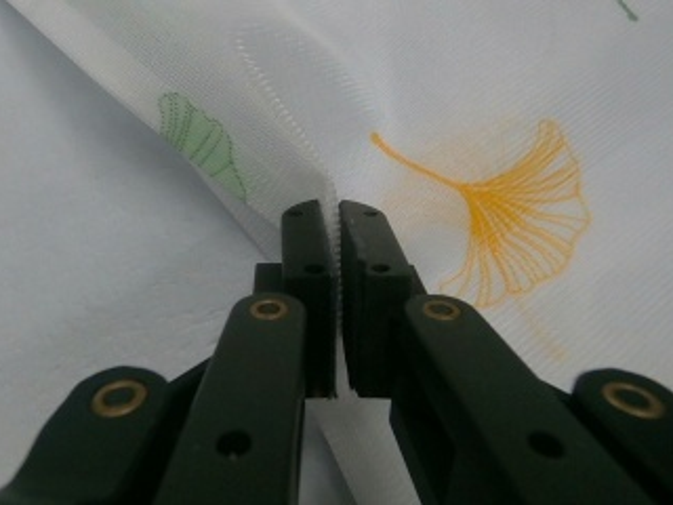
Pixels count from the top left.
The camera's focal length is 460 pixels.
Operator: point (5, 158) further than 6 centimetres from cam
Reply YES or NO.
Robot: YES
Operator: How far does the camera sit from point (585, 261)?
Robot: approximately 12.2 centimetres
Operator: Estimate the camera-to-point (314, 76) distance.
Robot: approximately 12.3 centimetres
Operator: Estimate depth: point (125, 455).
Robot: approximately 4.9 centimetres
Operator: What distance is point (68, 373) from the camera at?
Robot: approximately 9.7 centimetres
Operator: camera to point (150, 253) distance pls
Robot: approximately 10.9 centimetres
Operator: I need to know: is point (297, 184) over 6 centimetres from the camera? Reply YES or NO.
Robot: YES
